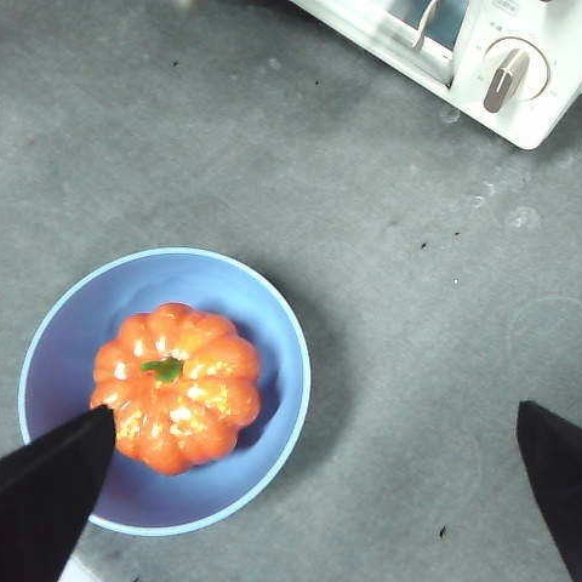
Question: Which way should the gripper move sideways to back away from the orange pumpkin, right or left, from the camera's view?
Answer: Right

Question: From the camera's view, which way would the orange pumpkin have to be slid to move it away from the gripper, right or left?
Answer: Left

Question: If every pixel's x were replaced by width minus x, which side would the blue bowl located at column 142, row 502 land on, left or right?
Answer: Right

